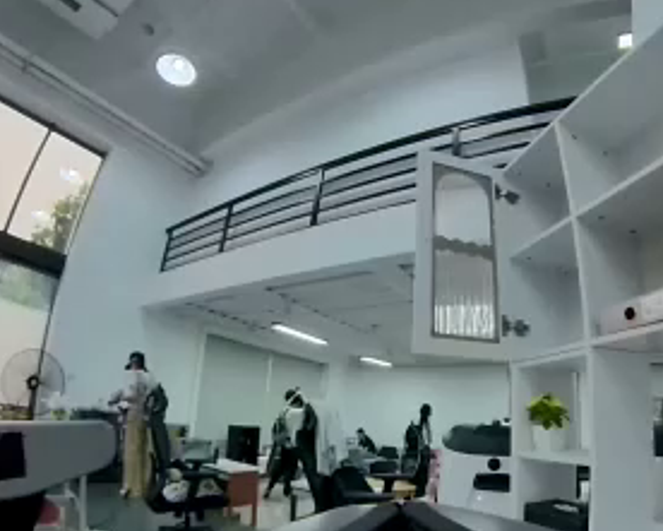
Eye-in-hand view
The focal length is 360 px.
open cabinet door in frame = 1
